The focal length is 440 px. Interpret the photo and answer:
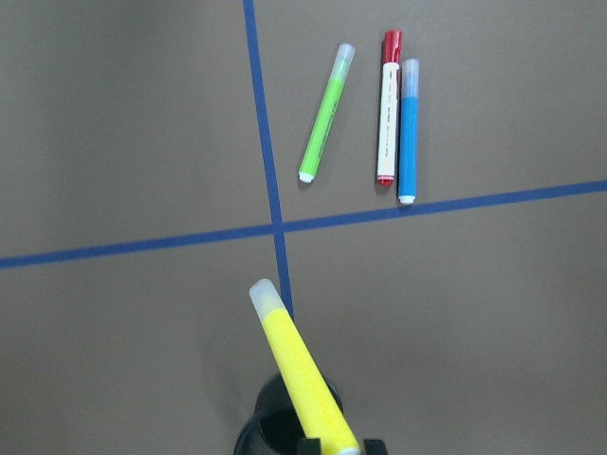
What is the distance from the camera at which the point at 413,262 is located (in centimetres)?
41.5

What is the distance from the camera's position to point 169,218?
424 millimetres

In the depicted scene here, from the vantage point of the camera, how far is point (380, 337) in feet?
1.35

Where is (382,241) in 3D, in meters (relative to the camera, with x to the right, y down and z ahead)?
(0.075, 0.015, 0.417)

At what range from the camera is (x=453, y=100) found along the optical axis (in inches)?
16.53

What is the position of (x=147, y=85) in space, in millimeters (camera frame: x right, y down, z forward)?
(-154, -138, 430)

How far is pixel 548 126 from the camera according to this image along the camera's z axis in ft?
1.36

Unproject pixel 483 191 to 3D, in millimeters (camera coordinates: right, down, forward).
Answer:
(170, -33, 415)

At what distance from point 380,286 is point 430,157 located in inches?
5.19

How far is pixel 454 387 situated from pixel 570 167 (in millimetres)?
235

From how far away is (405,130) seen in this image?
0.41 metres

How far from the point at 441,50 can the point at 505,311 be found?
0.841 feet

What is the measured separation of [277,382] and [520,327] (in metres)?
0.23

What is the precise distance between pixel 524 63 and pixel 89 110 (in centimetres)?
42.5

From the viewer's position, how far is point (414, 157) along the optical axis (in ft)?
1.34

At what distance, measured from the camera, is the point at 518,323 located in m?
0.41

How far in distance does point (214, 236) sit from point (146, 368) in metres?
0.14

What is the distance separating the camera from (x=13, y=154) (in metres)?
0.43
